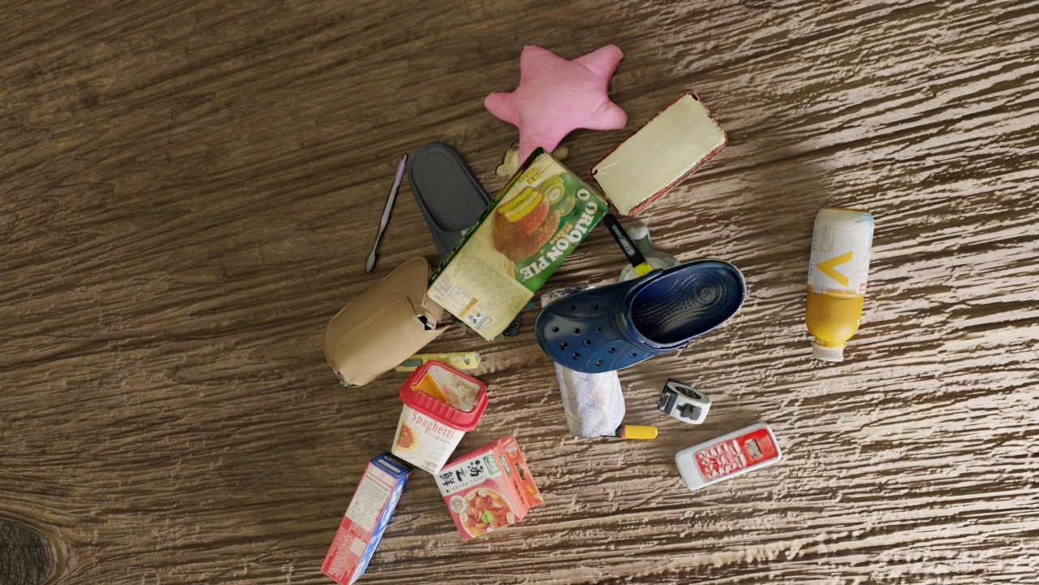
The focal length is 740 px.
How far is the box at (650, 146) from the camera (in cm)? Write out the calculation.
Opposite edges: (604, 197), (711, 114)
Real size: about 17.5 cm
Apparent size = sqrt((711 - 604)^2 + (197 - 114)^2) = 135 px
Depth = focal length * real size / apparent size = 740 * 17.5 / 135 = 95.9 cm
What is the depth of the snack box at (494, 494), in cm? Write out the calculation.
Opposite edges: (447, 509), (531, 472)
Real size: about 13.4 cm
Apparent size = sqrt((531 - 447)^2 + (509 - 472)^2) = 92 px
Depth = focal length * real size / apparent size = 740 * 13.4 / 92 = 107.8 cm
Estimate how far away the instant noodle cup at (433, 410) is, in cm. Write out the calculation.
Opposite edges: (457, 369), (410, 464)
Real size: about 15.1 cm
Apparent size = sqrt((457 - 410)^2 + (464 - 369)^2) = 106 px
Depth = focal length * real size / apparent size = 740 * 15.1 / 106 = 105.4 cm
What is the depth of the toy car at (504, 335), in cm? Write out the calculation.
Opposite edges: (449, 318), (521, 318)
Real size: about 10.4 cm
Apparent size = 521 - 449 = 72 px
Depth = focal length * real size / apparent size = 740 * 10.4 / 72 = 106.9 cm
